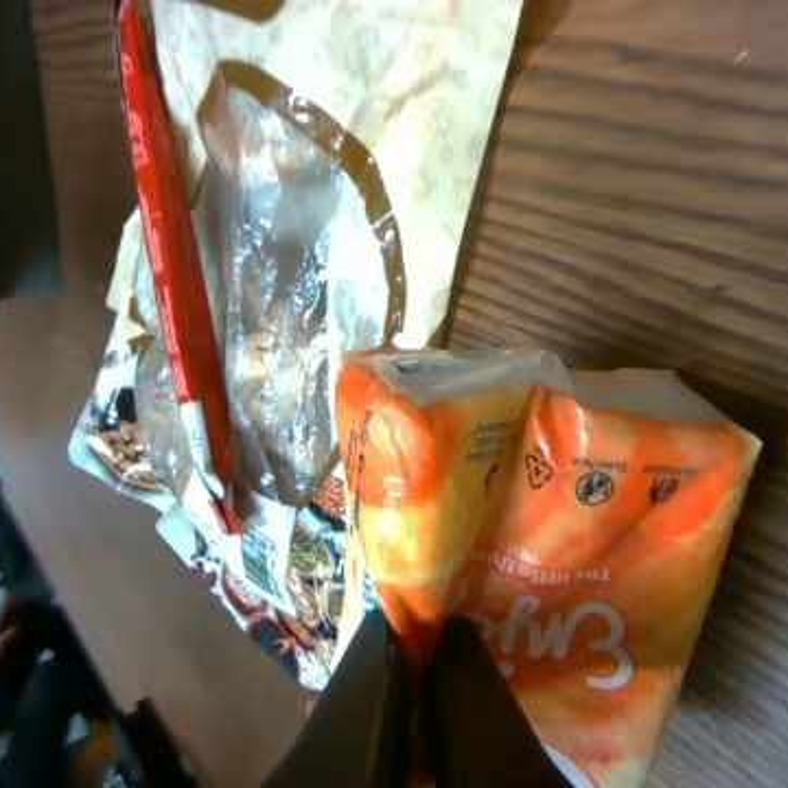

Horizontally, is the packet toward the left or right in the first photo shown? right
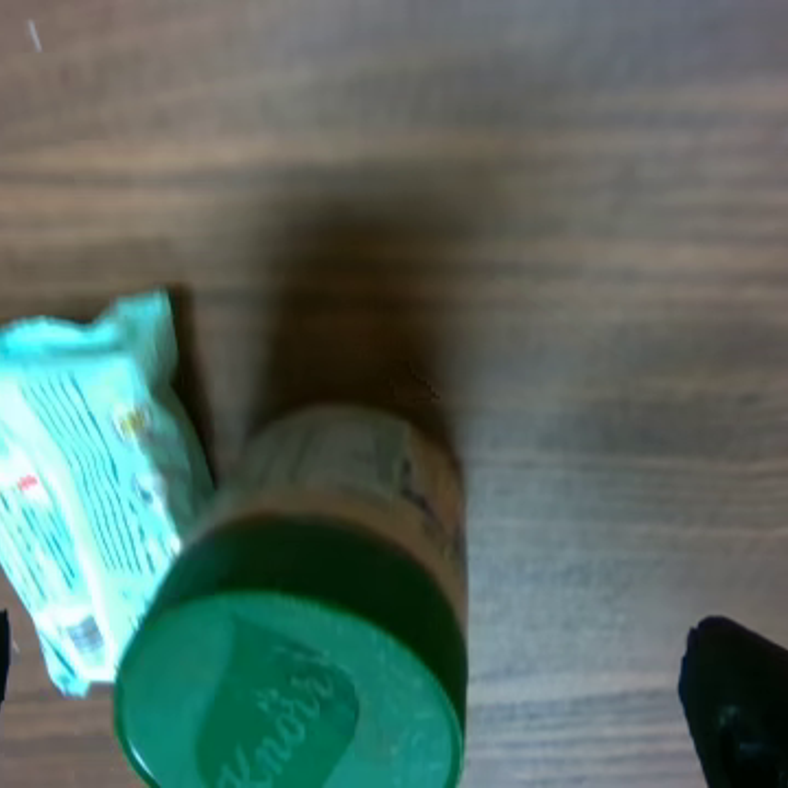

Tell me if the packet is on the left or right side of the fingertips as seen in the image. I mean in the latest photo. left
